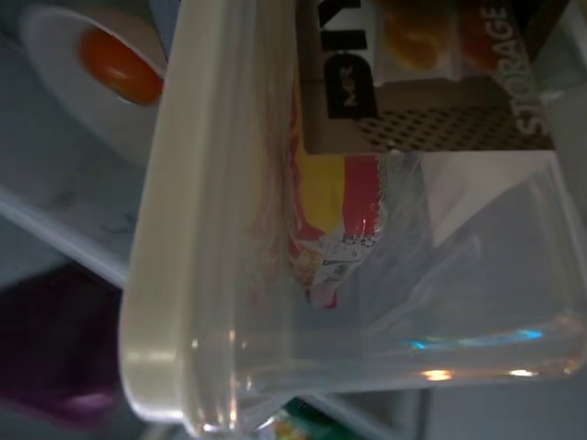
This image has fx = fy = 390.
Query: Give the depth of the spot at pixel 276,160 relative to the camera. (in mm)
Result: 69 millimeters
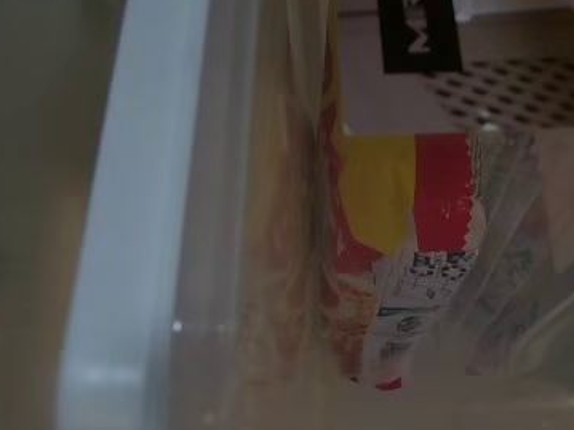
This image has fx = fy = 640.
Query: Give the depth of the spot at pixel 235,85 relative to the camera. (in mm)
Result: 56 millimeters
